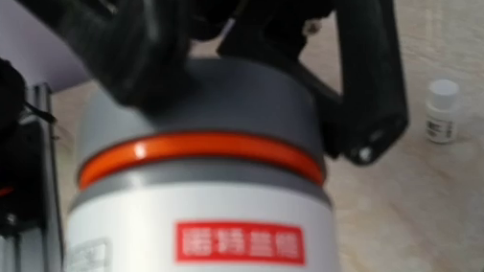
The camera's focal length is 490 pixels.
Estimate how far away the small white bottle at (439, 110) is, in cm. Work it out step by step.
Actual span ≈ 3.0 cm
Opposite edges: (426, 110), (457, 112)
Span in the image = √((457 − 426)² + (112 − 110)²) = 31 px
Depth = focal length × actual span ÷ span in the image = 490 × 3.0 ÷ 31 = 47.4 cm
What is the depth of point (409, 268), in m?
0.361
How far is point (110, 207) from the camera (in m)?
0.073
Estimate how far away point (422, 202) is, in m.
0.412
